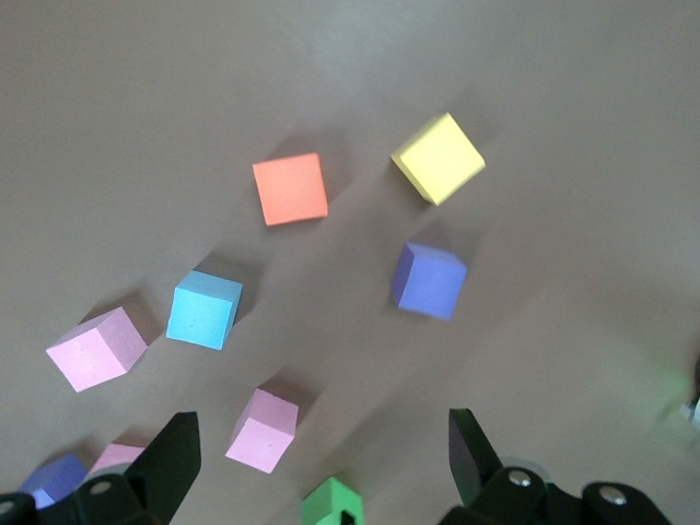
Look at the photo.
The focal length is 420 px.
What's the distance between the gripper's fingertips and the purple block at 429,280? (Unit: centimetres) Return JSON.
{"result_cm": 30.0}
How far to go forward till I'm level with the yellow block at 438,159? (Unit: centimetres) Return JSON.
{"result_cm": 26.1}
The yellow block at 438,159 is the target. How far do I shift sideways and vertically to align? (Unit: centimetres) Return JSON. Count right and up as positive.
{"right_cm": 9.6, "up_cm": 13.2}
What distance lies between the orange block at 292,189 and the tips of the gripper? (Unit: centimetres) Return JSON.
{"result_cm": 28.6}
